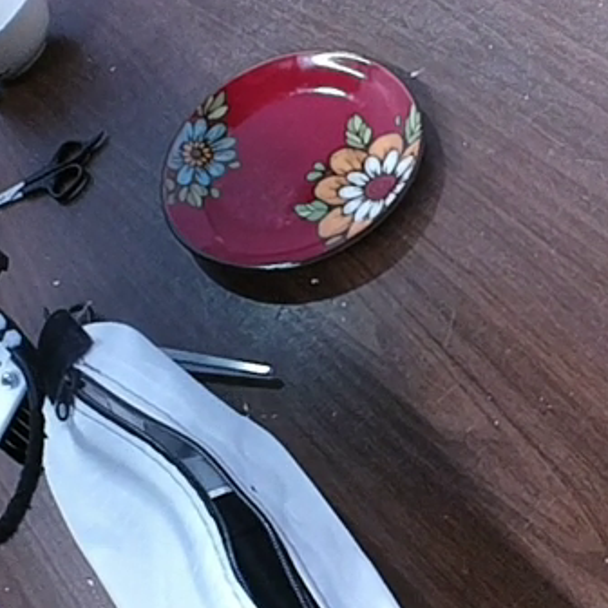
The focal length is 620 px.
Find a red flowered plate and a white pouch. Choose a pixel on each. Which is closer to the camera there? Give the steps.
Red flowered plate: at (301, 154), depth ≈ 34.7 cm
White pouch: at (232, 567), depth ≈ 18.4 cm
Depths: 18.4 < 34.7
Closer to the camera: white pouch
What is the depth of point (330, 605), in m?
0.186
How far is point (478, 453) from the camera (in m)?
0.272
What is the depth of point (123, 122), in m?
0.415
